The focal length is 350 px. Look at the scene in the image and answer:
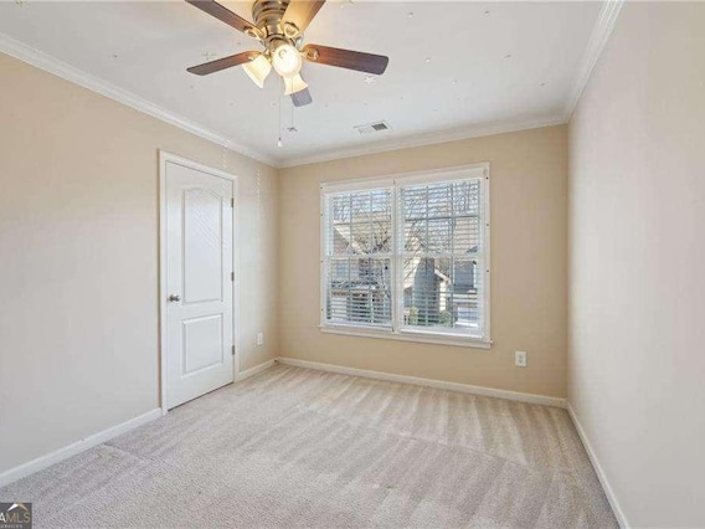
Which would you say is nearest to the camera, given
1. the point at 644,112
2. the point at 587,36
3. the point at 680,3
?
the point at 680,3

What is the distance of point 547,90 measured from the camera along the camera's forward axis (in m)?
2.55

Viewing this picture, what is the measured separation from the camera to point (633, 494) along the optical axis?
4.96 ft

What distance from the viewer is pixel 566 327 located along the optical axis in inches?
117

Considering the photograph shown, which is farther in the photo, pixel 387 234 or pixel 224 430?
pixel 387 234

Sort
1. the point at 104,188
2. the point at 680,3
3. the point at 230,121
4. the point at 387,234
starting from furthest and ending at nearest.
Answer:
the point at 387,234
the point at 230,121
the point at 104,188
the point at 680,3

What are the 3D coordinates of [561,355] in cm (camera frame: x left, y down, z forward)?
(-179, 78, 300)

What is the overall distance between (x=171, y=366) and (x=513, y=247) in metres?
3.18

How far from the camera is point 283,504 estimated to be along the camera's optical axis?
5.96 ft

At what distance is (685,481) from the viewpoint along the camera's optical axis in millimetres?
1105

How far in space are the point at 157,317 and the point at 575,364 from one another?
332cm

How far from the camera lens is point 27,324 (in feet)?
6.78

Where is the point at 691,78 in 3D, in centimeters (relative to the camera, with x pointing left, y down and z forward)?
(-104, -57, 108)

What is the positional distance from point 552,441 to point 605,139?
6.49 feet

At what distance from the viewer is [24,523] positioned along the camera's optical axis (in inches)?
67.2

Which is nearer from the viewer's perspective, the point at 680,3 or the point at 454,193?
the point at 680,3

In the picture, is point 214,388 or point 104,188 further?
point 214,388

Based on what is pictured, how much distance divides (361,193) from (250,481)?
2853mm

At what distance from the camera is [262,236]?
159 inches

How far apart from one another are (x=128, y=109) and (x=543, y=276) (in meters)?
3.62

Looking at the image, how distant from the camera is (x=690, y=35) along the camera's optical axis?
108cm

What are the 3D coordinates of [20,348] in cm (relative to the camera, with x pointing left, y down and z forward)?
(195, 49, 203)

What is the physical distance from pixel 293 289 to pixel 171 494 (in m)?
2.54
